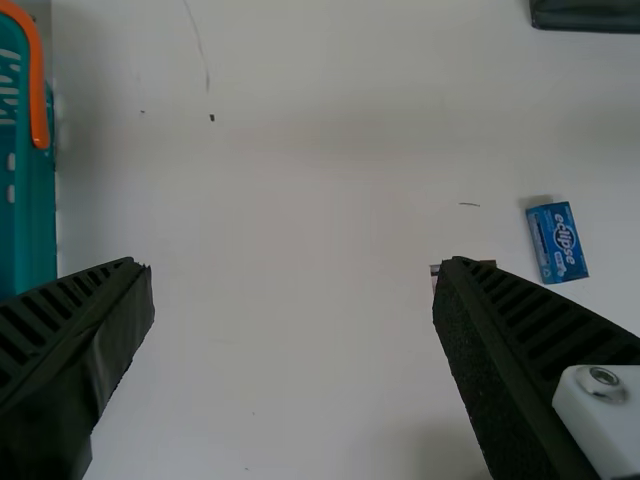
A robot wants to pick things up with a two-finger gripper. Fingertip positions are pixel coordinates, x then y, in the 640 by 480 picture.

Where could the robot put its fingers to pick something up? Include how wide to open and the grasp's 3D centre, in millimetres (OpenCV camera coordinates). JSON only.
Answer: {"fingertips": [[535, 201], [566, 287]], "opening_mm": 90, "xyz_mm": [230, 10, 387]}

